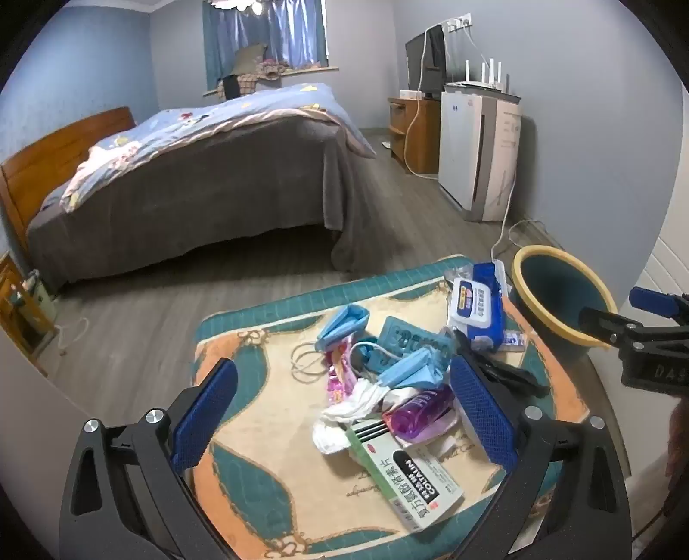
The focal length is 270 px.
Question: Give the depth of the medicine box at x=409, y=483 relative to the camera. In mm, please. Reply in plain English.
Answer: From where the picture was taken, the medicine box at x=409, y=483 is about 187 millimetres away.

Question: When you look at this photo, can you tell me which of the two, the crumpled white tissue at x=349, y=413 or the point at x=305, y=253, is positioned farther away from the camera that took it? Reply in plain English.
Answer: From the camera's viewpoint, the farther of the crumpled white tissue at x=349, y=413 and the point at x=305, y=253 is the point at x=305, y=253.

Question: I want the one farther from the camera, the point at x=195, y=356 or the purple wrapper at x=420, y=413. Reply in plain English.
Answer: Out of the point at x=195, y=356 and the purple wrapper at x=420, y=413, the one further from the camera is the point at x=195, y=356.

